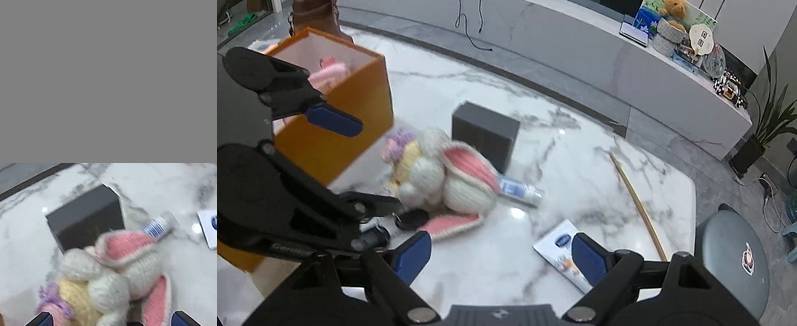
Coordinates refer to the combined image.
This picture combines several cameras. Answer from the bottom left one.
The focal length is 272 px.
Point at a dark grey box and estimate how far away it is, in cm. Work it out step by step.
Pixel: (87, 220)
Edges: (54, 238), (120, 202)
Apparent size = sqrt((120 - 54)^2 + (238 - 202)^2) = 75 px
True size ≈ 7.4 cm
Distance from the camera = focal length * true size / apparent size = 272 * 7.4 / 75 = 26.8 cm
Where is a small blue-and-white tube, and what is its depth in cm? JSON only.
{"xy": [158, 225], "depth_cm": 30.6}
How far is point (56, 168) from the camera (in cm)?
112.9
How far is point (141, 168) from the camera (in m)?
0.401
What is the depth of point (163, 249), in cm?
31.1
